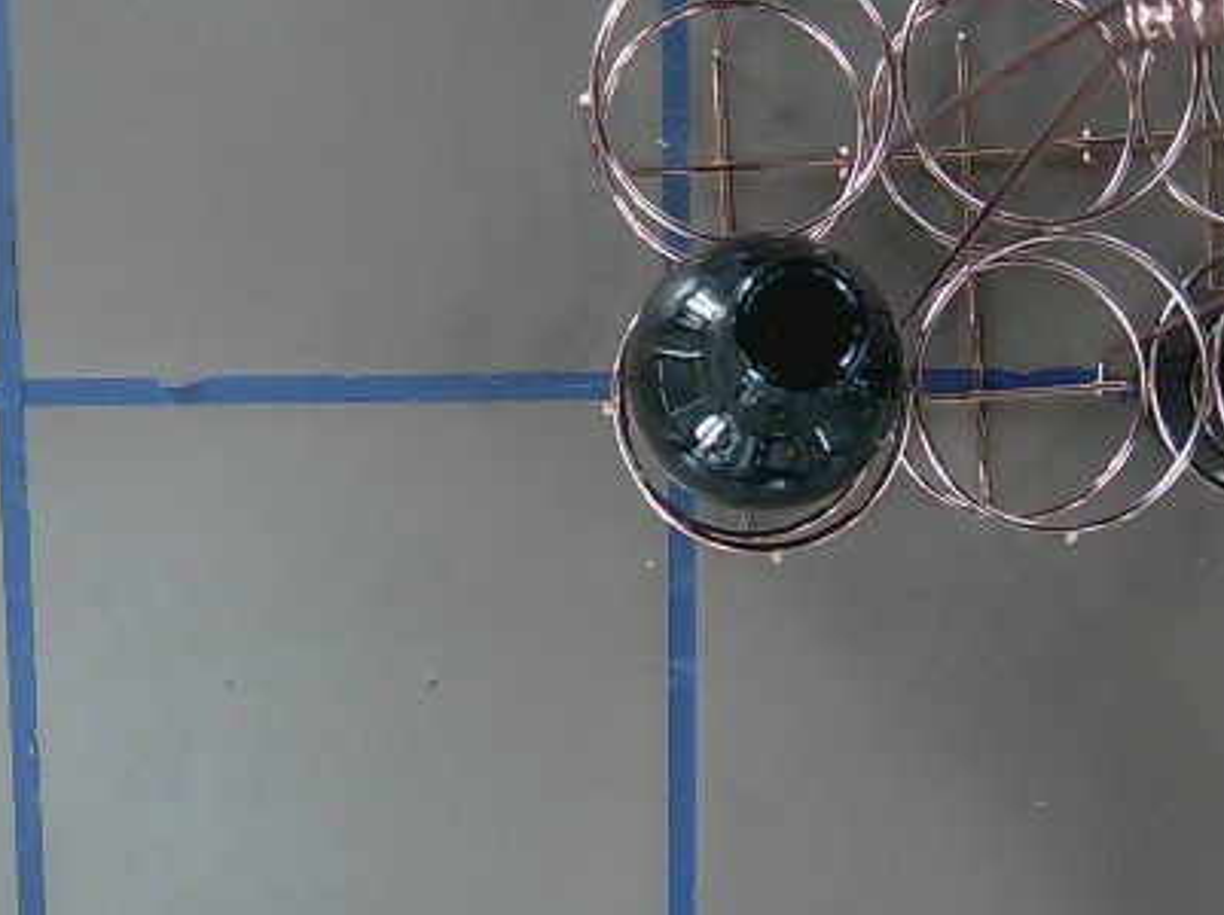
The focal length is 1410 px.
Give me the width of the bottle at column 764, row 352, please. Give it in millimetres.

approx. 71 mm

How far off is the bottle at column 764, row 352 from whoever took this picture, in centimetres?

approx. 26.3 cm

